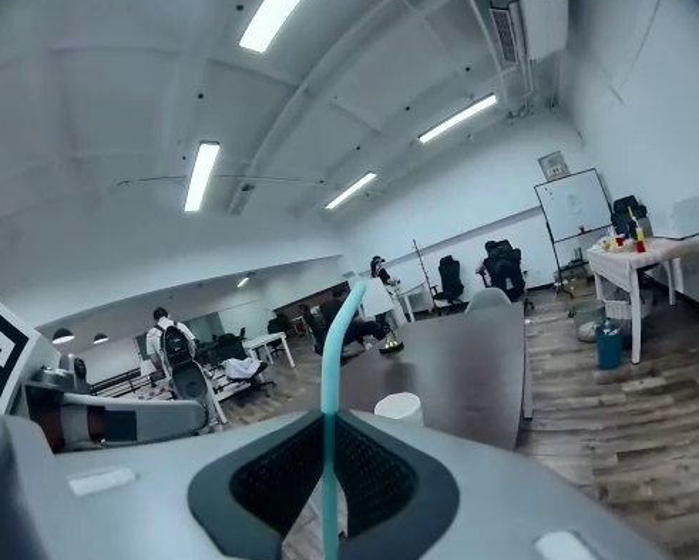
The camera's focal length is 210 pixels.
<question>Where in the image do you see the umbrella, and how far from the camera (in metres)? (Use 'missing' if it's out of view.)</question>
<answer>missing</answer>
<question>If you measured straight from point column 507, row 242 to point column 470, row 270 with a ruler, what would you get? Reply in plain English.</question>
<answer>Just about 1.38 m.</answer>
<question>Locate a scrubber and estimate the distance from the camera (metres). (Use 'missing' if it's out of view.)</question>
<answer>missing</answer>
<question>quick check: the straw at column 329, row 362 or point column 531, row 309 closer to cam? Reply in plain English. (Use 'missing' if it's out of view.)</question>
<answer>The straw at column 329, row 362, by the look of it.</answer>
